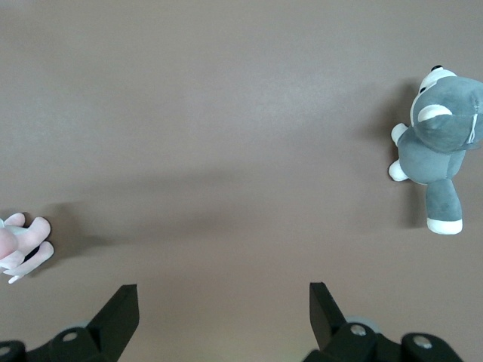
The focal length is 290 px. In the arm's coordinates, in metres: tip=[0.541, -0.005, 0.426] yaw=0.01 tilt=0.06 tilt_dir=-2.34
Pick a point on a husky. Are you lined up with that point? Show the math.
Husky: at (438, 139)
Spot straight below the gripper: (244, 178)
Offset right in the image ≈ 0.302 m
Offset up in the image ≈ 0.075 m
Image right, in the arm's axes = (cos(yaw), sin(yaw)) = (cos(0.01), sin(0.01)) = (1.000, 0.010)
Image up, in the arm's axes = (-sin(yaw), cos(yaw)) = (-0.010, 1.000)
Move = offset right × image right + offset up × image up = 0.302 × (1.000, 0.010) + 0.075 × (-0.010, 1.000) = (0.301, 0.078) m
New position = tip + move = (0.541, -0.005) + (0.301, 0.078) = (0.842, 0.073) m
Distance to move = √(0.301² + 0.078²) = 0.311 m
Lined up (within 0.02 m)? 0.311 ≥ 0.02, so no
